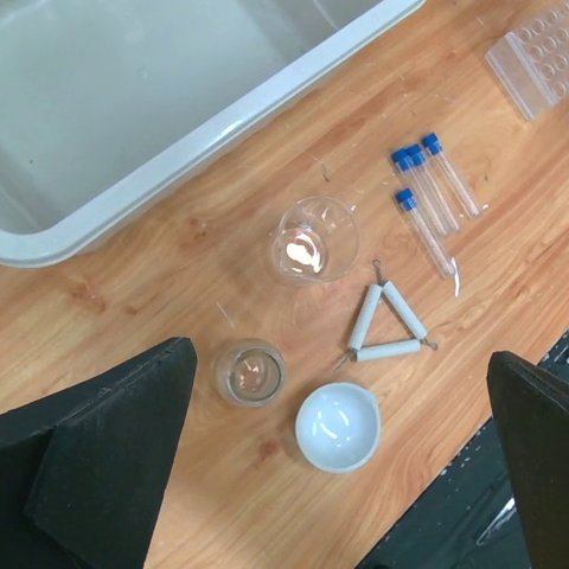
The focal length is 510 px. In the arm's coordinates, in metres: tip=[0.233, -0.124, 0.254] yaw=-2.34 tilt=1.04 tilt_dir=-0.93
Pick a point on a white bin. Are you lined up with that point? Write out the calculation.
White bin: at (44, 109)
Spot straight below the gripper: (258, 358)
Offset right in the picture ~ -0.154 m
Offset up in the picture ~ 0.168 m
Picture right, in the arm's axes = (cos(yaw), sin(yaw)) = (cos(-2.34), sin(-2.34)) = (-0.696, -0.718)
Picture up, in the arm's axes = (-sin(yaw), cos(yaw)) = (0.718, -0.696)
Move = offset right * picture right + offset up * picture up = -0.154 * (-0.696, -0.718) + 0.168 * (0.718, -0.696) = (0.228, -0.006) m
New position = tip + move = (0.233, -0.124) + (0.228, -0.006) = (0.461, -0.130) m
Length of the move = sqrt(0.228**2 + (-0.006)**2) = 0.228 m
Lined up (within 0.02 m)? 0.228 >= 0.02, so no
